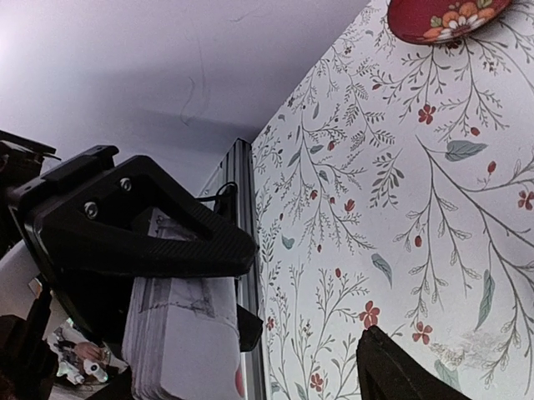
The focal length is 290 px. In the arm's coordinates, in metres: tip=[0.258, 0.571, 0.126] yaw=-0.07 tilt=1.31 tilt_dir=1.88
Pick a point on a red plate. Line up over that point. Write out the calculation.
Red plate: at (418, 21)
Where the gripper would land: (272, 343)
Gap right in the image ≈ 0.126 m
Gap up in the image ≈ 0.251 m
Image right, in the arm's axes = (cos(yaw), sin(yaw)) = (cos(-0.07), sin(-0.07)) = (0.998, -0.070)
Image up, in the arm's axes = (-sin(yaw), cos(yaw)) = (0.070, 0.998)
Move = gap right × image right + gap up × image up = 0.126 × (0.998, -0.070) + 0.251 × (0.070, 0.998) = (0.143, 0.242) m
New position = tip + move = (0.258, 0.571) + (0.143, 0.242) = (0.401, 0.813) m
Length of the move = √(0.143² + 0.242²) = 0.281 m
Lined up already (within 0.02 m)? 0.281 ≥ 0.02, so no
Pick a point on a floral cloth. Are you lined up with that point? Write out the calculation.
Floral cloth: at (394, 162)
Where the gripper would land: (272, 343)
Gap right in the image ≈ 0.023 m
Gap up in the image ≈ 0.139 m
Image right, in the arm's axes = (cos(yaw), sin(yaw)) = (cos(-0.07), sin(-0.07)) = (0.998, -0.070)
Image up, in the arm's axes = (-sin(yaw), cos(yaw)) = (0.070, 0.998)
Move = gap right × image right + gap up × image up = 0.023 × (0.998, -0.070) + 0.139 × (0.070, 0.998) = (0.033, 0.137) m
New position = tip + move = (0.258, 0.571) + (0.033, 0.137) = (0.291, 0.708) m
Length of the move = √(0.033² + 0.137²) = 0.141 m
Lined up (within 0.02 m)? 0.141 ≥ 0.02, so no
